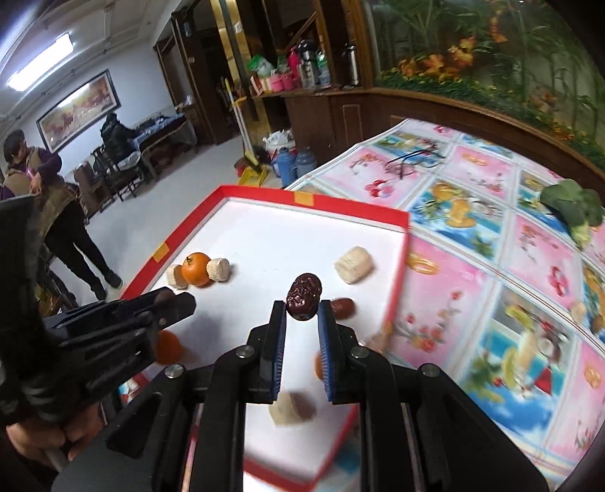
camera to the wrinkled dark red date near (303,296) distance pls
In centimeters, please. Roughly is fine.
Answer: It's 12 centimeters away.
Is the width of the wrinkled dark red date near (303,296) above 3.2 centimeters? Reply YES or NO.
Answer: NO
